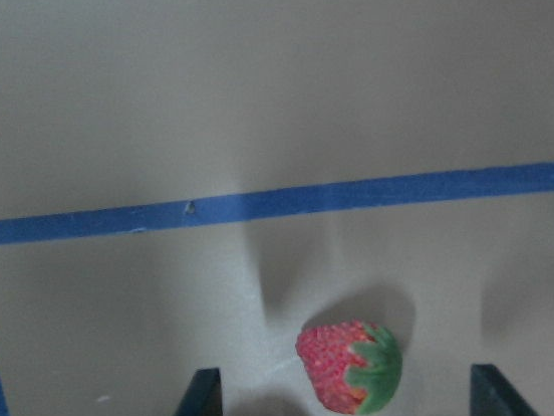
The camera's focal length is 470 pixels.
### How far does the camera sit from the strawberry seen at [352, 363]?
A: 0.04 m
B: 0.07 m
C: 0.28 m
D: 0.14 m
D

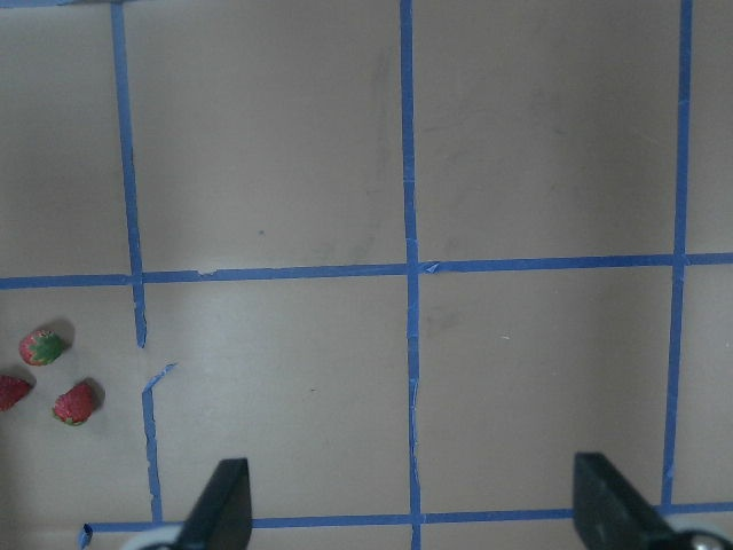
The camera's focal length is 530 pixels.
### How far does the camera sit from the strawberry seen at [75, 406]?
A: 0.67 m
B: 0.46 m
B

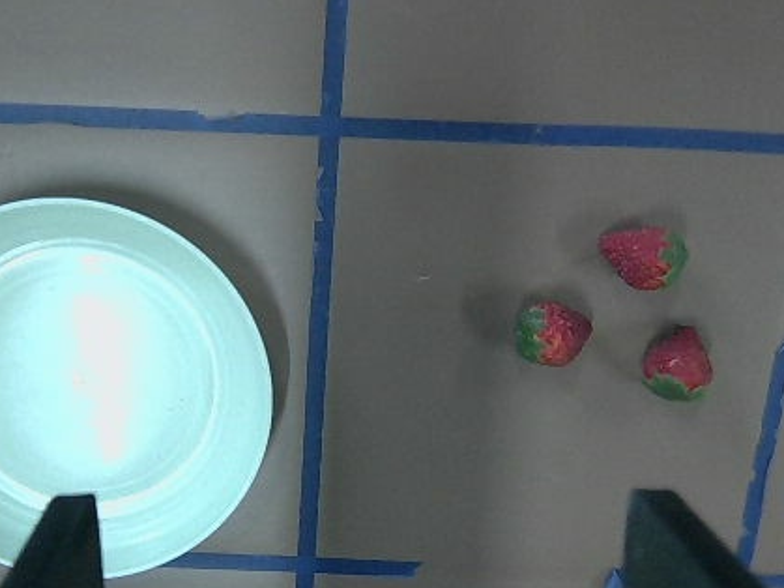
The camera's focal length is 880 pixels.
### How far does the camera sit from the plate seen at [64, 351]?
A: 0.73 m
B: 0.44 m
B

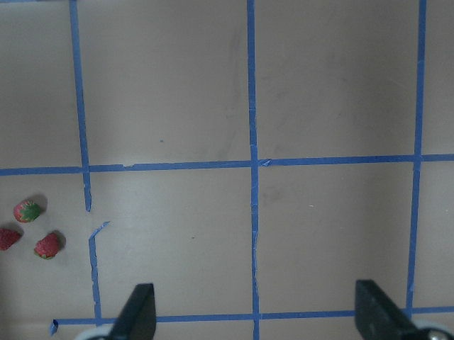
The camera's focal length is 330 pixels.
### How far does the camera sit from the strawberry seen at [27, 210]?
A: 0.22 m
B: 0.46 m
B

